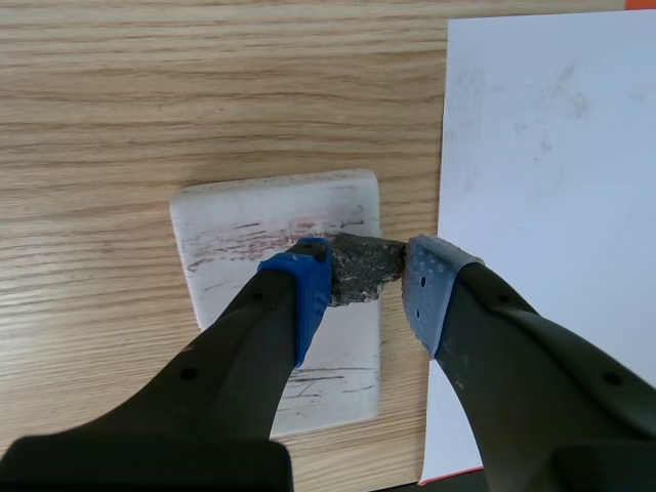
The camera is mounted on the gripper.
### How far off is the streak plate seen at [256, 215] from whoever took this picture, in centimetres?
The streak plate seen at [256, 215] sits about 11.2 centimetres away.

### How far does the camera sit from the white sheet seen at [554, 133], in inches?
5.2 inches or so.

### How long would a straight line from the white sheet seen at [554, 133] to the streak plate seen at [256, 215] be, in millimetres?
About 100 millimetres, straight-line.

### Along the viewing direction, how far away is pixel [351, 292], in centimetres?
That's 13.5 centimetres.

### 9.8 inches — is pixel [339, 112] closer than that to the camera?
yes

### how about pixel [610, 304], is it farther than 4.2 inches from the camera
yes

